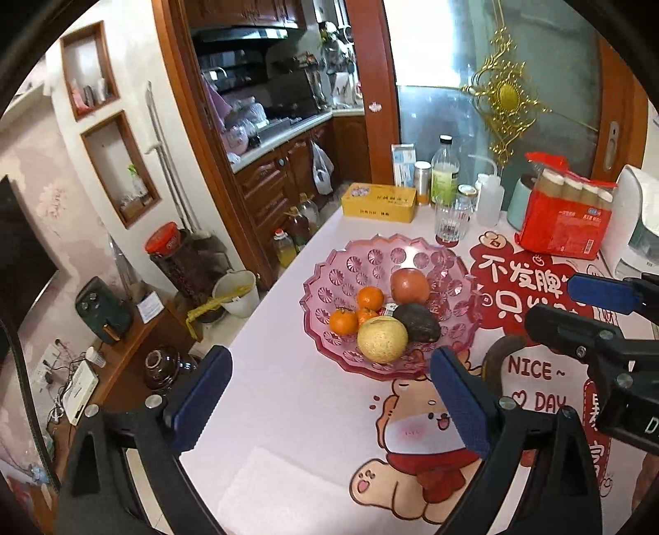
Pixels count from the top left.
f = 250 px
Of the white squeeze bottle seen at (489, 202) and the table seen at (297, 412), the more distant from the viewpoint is the white squeeze bottle.
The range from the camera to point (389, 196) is 0.600 meters.
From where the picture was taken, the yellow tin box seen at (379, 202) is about 0.587 meters away.
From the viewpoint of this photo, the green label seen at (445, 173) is 0.522 meters away.
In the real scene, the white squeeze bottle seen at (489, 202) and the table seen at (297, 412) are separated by 0.597 meters, point to point.
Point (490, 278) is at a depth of 0.429 meters.
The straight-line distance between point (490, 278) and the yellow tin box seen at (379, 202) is 0.313 meters.
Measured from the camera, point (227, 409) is 0.336 meters away.
